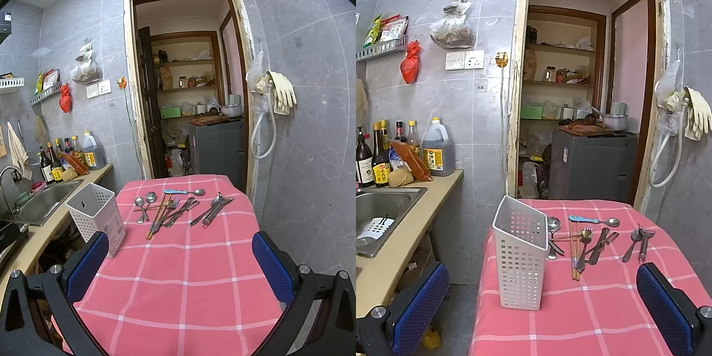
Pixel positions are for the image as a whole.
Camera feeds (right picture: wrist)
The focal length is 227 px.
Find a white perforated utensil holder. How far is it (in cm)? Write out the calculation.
Location: (521, 260)
Opposite edges: (495, 255), (548, 250)
Span in the image = √((548 − 495)² + (255 − 250)²) = 53 px
Real span ≈ 7.5 cm
Depth = focal length × real span / span in the image = 227 × 7.5 / 53 = 32.1 cm
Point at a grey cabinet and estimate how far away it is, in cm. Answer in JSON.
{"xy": [590, 164], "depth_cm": 143.1}
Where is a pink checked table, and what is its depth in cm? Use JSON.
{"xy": [575, 348], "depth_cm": 27.9}
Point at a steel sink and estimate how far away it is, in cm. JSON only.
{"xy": [363, 214], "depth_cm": 69.9}
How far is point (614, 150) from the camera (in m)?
1.429
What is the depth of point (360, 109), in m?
0.729
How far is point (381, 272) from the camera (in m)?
0.372
